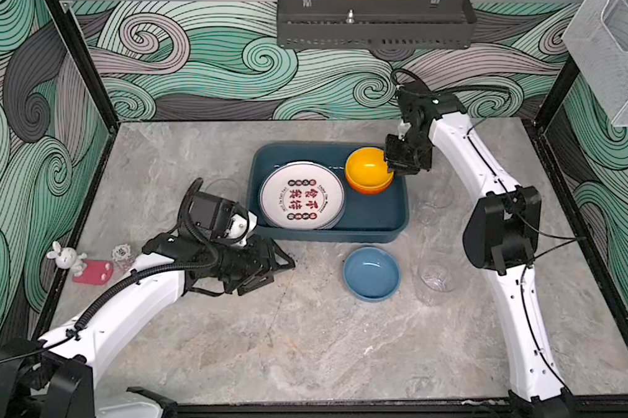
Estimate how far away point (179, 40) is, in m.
1.10
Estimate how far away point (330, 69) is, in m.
1.16
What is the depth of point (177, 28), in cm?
108.0
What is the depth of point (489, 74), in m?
1.18
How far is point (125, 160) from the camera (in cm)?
116.6
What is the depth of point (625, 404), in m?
0.82
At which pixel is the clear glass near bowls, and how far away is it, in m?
(438, 277), 0.931 m
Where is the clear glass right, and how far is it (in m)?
(432, 197), 1.066 m
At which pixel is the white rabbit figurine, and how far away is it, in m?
(64, 257), 0.890 m
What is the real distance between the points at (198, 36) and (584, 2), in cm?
85.6
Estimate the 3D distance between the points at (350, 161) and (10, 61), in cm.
72.9
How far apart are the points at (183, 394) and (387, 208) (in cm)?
56.2
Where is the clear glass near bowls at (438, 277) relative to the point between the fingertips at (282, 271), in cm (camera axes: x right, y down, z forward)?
31.5, 3.9, 10.6
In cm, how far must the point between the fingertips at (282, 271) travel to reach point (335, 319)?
16.4
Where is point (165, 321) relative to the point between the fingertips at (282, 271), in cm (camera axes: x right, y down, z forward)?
-23.5, 11.5, 6.4
